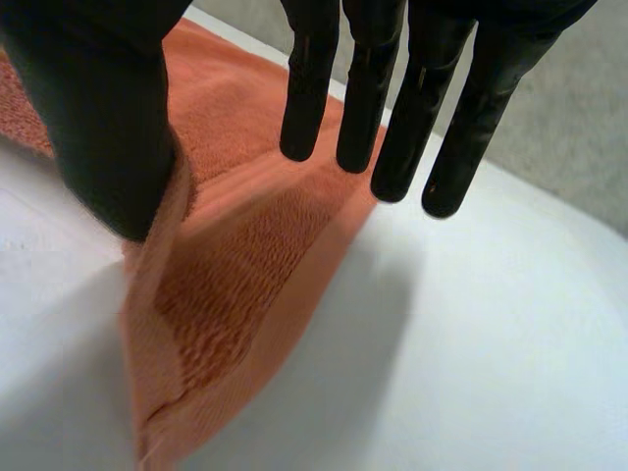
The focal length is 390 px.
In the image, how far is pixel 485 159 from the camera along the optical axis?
0.581 metres

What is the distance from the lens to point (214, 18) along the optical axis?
0.629 meters

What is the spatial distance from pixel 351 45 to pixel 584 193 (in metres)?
0.403

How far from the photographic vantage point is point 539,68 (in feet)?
1.682

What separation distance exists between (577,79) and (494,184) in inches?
7.57

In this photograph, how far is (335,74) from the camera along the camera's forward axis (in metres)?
0.602

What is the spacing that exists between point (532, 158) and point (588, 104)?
0.303ft

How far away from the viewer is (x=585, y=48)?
0.487 m

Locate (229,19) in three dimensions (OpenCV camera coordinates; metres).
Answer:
(-0.133, -0.349, 0.629)

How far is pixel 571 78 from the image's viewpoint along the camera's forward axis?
504mm

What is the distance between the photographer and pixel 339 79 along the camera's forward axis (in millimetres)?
603

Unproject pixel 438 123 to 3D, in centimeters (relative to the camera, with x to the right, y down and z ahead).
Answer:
(19.0, -16.3, 57.6)

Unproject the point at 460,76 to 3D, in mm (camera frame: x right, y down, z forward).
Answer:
(212, -221, 544)

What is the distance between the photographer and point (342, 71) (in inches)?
23.54

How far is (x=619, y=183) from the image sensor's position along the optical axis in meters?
0.530
